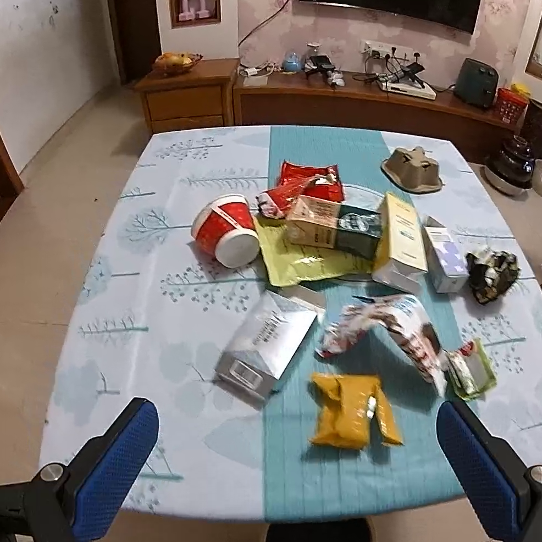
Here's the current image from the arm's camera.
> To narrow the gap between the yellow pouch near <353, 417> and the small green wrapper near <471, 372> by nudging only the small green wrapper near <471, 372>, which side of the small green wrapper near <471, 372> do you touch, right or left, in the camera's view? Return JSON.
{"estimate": "right"}
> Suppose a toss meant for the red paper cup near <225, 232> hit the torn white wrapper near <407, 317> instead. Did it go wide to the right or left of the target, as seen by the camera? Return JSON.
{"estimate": "right"}
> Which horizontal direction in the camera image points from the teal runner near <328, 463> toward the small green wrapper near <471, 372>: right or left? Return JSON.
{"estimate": "right"}
